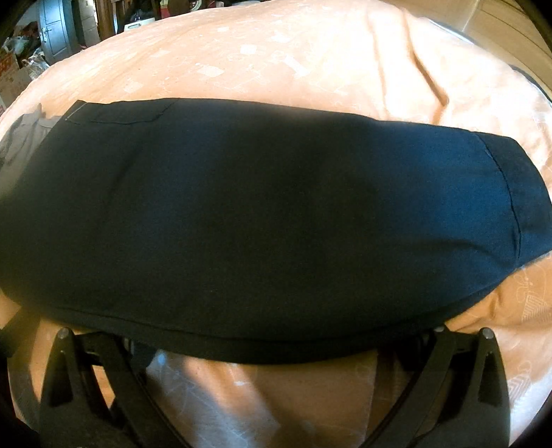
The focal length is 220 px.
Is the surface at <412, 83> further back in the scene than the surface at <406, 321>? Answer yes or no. yes
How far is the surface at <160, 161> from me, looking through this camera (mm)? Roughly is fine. roughly 133 mm
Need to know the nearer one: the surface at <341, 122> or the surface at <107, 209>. the surface at <107, 209>
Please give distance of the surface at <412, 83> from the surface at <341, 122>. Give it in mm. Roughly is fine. roughly 158 mm
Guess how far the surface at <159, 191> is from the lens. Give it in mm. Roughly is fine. roughly 122 mm
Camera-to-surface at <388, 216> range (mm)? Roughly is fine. roughly 111 mm
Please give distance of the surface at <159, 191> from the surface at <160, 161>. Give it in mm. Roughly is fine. roughly 28 mm
